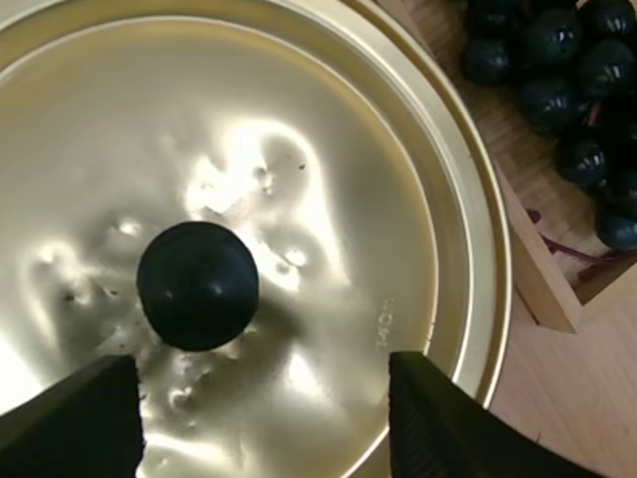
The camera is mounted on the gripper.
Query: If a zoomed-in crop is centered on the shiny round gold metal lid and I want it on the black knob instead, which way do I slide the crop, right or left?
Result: right
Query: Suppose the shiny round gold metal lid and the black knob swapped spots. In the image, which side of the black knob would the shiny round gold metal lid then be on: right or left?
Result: right
